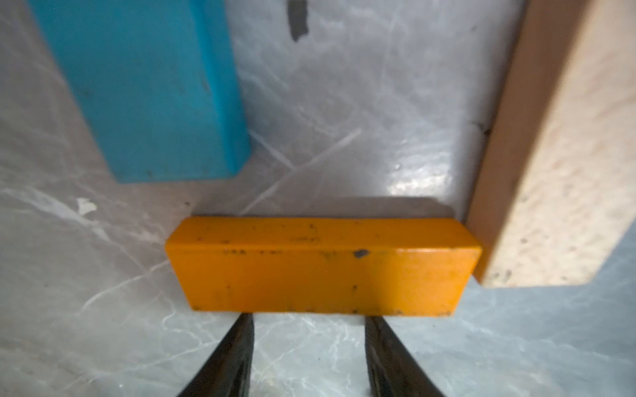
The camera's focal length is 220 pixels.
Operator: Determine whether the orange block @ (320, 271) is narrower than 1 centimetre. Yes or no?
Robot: no
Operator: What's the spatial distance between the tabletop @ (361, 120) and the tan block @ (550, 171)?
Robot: about 4.2 centimetres
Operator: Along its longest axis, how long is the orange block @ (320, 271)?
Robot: about 8.6 centimetres
